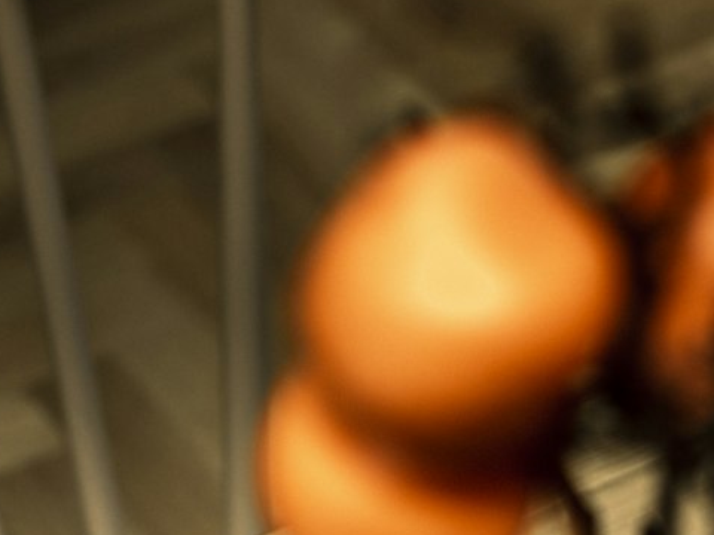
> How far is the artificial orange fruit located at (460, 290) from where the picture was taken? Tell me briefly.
Somewhere near 55 centimetres.
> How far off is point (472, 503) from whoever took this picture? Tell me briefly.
Approximately 58 centimetres.
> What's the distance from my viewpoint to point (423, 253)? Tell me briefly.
It's roughly 55 centimetres from the lens.
